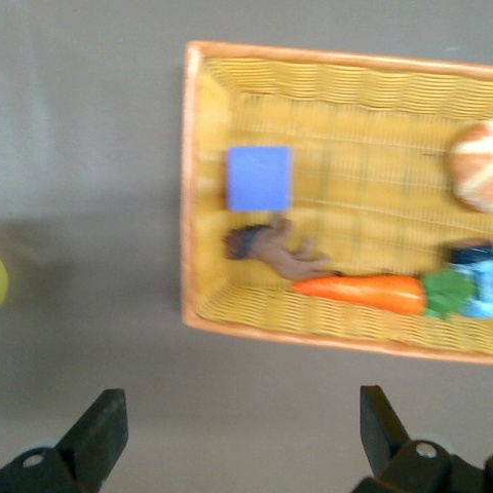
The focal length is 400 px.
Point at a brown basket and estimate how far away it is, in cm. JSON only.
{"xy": [368, 123], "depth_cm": 43.3}
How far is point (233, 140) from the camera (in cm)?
43.9
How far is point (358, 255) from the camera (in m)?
0.462
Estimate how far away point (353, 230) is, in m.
0.457
